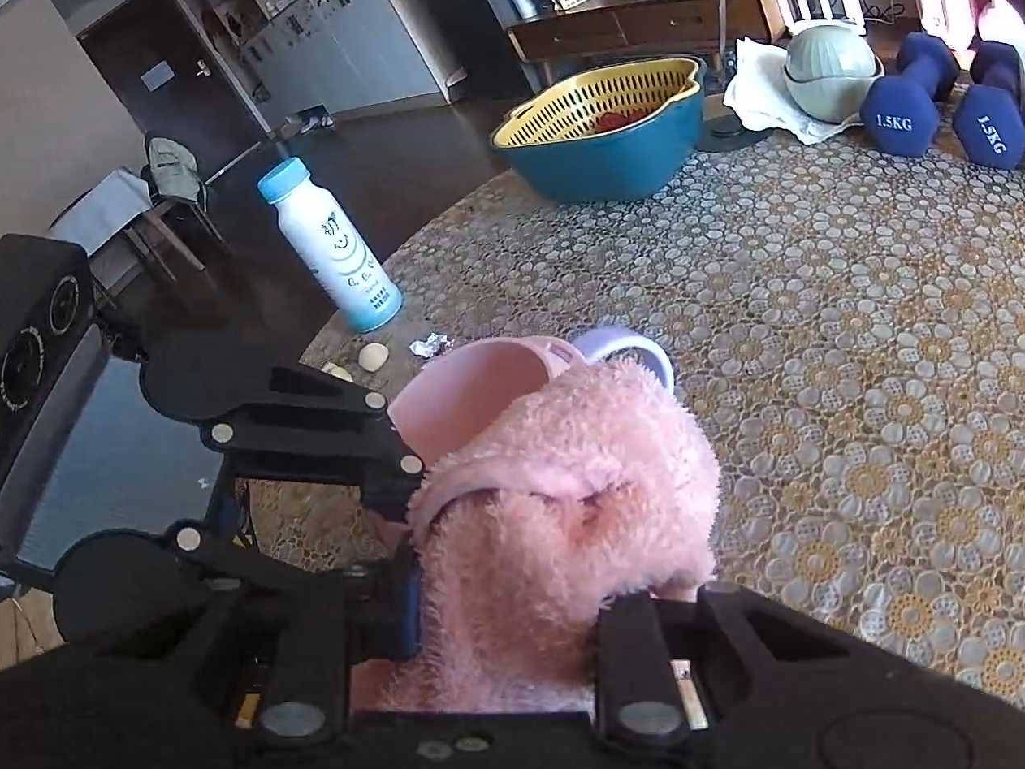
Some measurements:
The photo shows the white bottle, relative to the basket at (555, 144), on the left.
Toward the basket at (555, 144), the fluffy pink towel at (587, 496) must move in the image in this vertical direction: up.
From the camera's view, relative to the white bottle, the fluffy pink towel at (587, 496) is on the right.
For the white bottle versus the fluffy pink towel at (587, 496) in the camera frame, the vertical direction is up.
